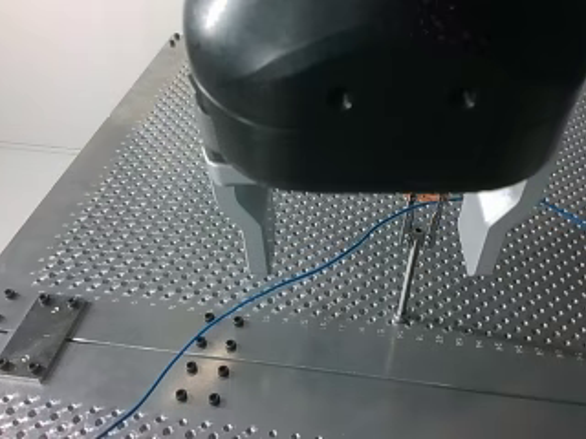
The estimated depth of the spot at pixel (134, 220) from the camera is 27 in.
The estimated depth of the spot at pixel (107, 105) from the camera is 73 in.
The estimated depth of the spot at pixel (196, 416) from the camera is 20 in.
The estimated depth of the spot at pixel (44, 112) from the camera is 75 in.
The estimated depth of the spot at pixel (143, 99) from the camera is 36 in.
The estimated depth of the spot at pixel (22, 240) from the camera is 26 in.
